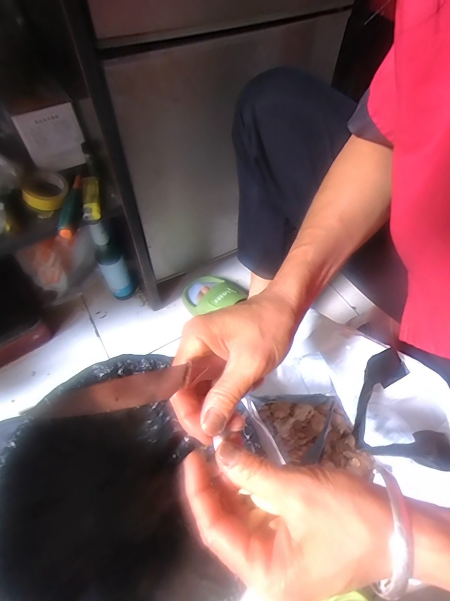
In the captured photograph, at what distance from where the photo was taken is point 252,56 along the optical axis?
1.553ft

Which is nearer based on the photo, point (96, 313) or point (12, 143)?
point (12, 143)

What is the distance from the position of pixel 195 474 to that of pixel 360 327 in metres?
0.48

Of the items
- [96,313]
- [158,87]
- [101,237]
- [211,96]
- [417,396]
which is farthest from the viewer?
[96,313]

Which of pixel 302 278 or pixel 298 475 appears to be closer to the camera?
pixel 298 475

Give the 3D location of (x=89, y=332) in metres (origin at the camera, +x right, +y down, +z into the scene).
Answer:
(-0.275, 0.066, 0.669)

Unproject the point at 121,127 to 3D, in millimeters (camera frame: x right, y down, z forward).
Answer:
(-130, -218, 413)

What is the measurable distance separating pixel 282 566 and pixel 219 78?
52.8 centimetres

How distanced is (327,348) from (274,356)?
0.18 m

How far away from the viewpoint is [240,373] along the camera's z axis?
0.736 feet

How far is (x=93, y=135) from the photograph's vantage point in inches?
18.05

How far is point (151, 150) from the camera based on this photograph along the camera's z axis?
0.47 meters

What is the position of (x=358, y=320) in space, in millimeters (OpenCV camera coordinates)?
(253, 37, 620)

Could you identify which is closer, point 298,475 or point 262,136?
point 298,475

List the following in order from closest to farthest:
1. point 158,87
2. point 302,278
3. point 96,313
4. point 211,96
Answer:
point 302,278
point 158,87
point 211,96
point 96,313

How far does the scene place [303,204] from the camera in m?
0.42

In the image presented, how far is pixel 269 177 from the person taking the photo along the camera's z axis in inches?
16.07

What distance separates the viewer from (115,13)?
34.6 cm

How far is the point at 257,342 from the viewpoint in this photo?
22.7 centimetres

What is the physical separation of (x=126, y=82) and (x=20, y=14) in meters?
0.19

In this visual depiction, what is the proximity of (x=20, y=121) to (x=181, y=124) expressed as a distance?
20.5 centimetres

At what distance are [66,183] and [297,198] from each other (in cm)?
30.9

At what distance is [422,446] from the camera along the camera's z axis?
1.073ft
